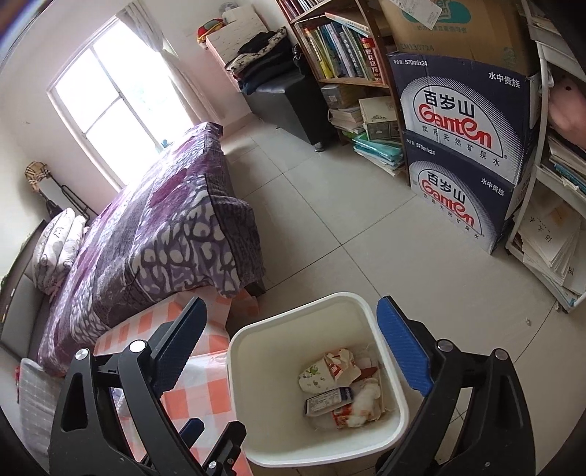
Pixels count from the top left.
For the log: distance between the surface at column 309, row 208 and the surface at column 107, row 175 (centimeters)? Tell me briefly.
Just about 254.7cm.

For the log: distance between the surface at column 413, row 63 and the surface at column 183, row 112 (centimeters)? Tell me briefly.
Just about 234.0cm.

For the log: distance between the surface at column 393, row 371 and the surface at column 238, row 79 (centimeters)? Tell me briefly.
Just about 180.6cm.

The surface at column 309, row 208 or the surface at column 238, row 79: which one is farther away from the camera? Tell me briefly.
My answer is the surface at column 238, row 79.

Which is closest to the camera between the surface at column 393, row 371 and the surface at column 107, row 175? Tell me briefly.
Pretty sure it's the surface at column 393, row 371.

Depth estimate for the surface at column 330, row 267, please. Give it in centimeters. Tell me briefly.
Estimated at 66.5cm.

